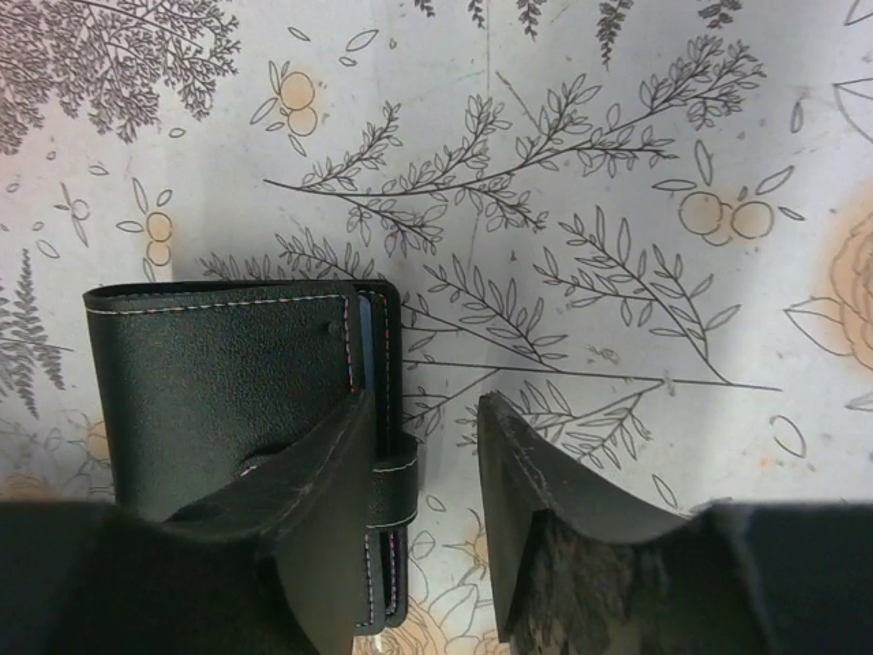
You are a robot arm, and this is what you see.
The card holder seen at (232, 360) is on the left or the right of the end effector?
left
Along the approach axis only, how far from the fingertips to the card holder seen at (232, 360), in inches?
0.3
